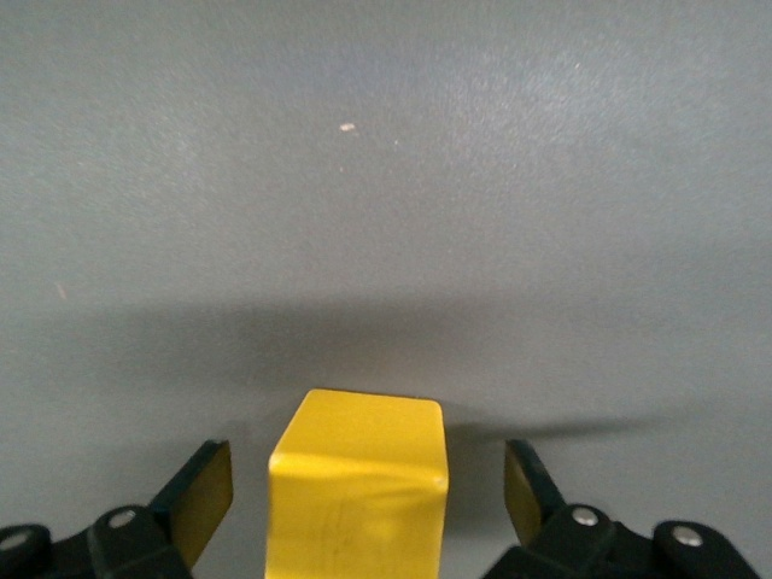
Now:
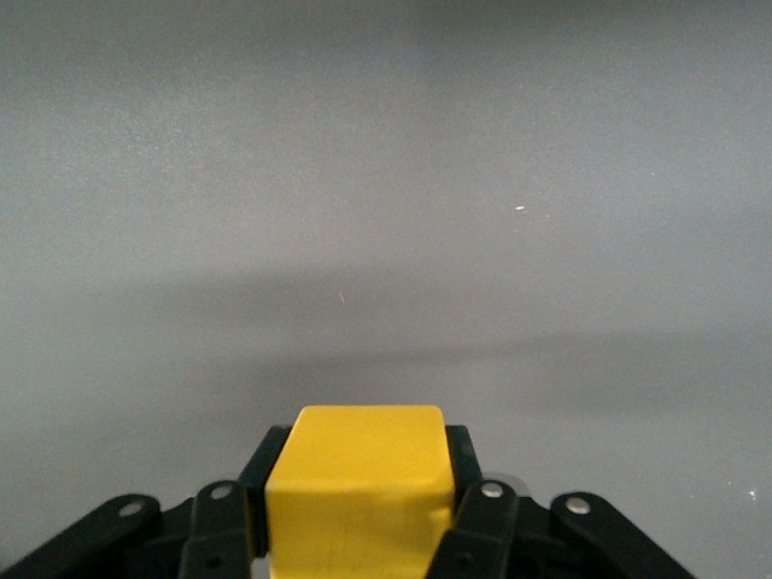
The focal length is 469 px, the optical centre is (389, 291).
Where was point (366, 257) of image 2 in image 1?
[91, 220]
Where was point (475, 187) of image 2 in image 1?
[272, 93]
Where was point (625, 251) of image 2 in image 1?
[541, 210]
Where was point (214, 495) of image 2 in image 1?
on the gripper
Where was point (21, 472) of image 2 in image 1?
out of view
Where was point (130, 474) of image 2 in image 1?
out of view
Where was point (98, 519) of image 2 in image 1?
on the gripper
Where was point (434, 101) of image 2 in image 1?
out of view
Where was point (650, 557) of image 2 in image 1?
on the gripper
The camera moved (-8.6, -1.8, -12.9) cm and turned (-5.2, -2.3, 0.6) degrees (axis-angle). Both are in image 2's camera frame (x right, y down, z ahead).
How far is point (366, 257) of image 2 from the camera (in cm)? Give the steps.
Same point in image 1: (91, 220)
Lens distortion: small
With the camera's turn undone = (91, 220) rotated by (5.2, 2.3, -0.6) degrees = (111, 181)
Parallax in x = 111 − 366 = -255 px
Pixels from centre = 111 − 389 = -278 px
Depth = (focal length × move right − pixels from centre × move ahead) ÷ parallax = (469 × (-8.6) − (-278) × (-12.9)) ÷ (-255) = (-4033.4 − 3586.2) ÷ (-255) = -7619.6 ÷ (-255) = 29.9 cm
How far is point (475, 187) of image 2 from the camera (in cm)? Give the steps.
Same point in image 1: (272, 93)
Lens distortion: small
With the camera's turn undone = (272, 93) rotated by (5.2, 2.3, -0.6) degrees = (285, 44)
Parallax in x = 285 − 475 = -190 px
Pixels from centre = 285 − 389 = -104 px
Depth = (focal length × move right − pixels from centre × move ahead) ÷ parallax = (469 × (-8.6) − (-104) × (-12.9)) ÷ (-190) = (-4033.4 − 1341.6) ÷ (-190) = -5375 ÷ (-190) = 28.3 cm
